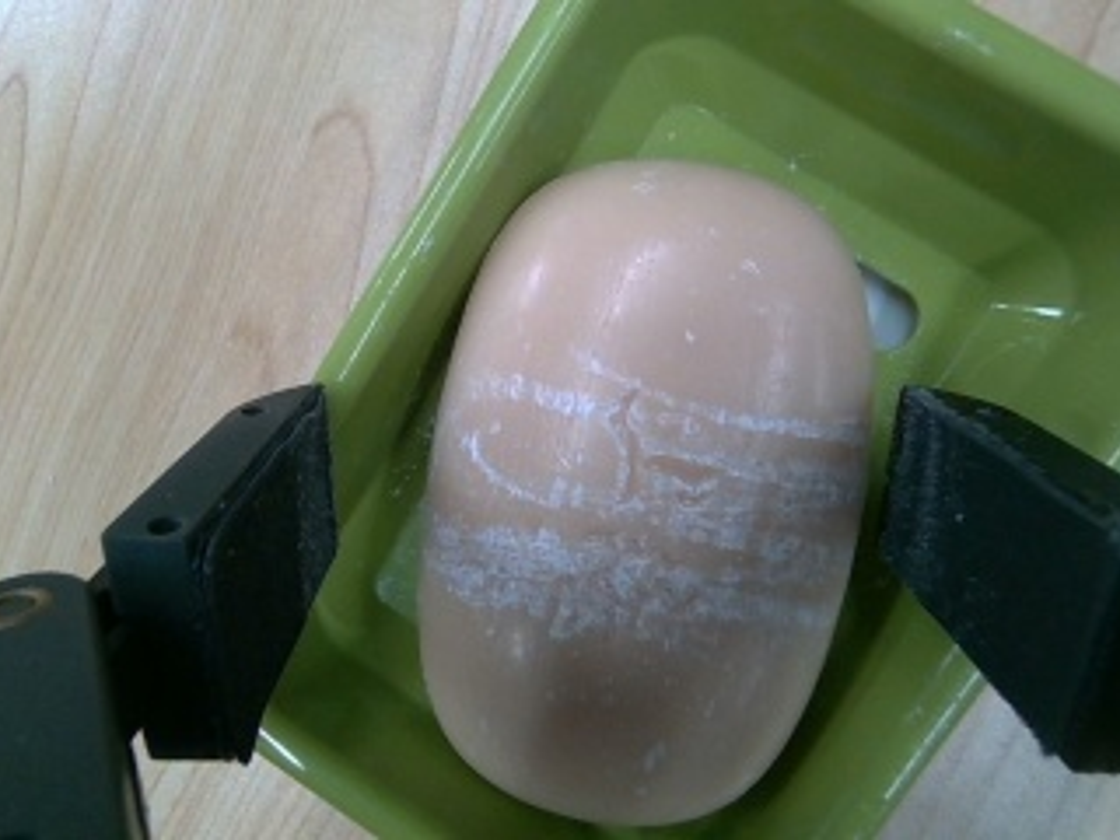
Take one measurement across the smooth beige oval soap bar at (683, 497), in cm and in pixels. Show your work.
Actual size ≈ 4.9 cm
Opposite edges: (430, 464), (854, 520)
Size in the image = sqrt((854 - 430)^2 + (520 - 464)^2) = 428 px
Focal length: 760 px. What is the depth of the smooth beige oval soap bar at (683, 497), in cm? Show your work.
Distance from the camera = focal length * actual size / size in the image = 760 * 4.9 / 428 = 8.7 cm
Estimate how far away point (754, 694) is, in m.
0.085
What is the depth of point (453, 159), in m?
0.094
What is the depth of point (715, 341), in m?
0.082
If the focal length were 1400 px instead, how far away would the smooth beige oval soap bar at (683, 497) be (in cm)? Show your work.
Distance from the camera = focal length * actual size / size in the image = 1400 * 4.9 / 428 = 16.0 cm
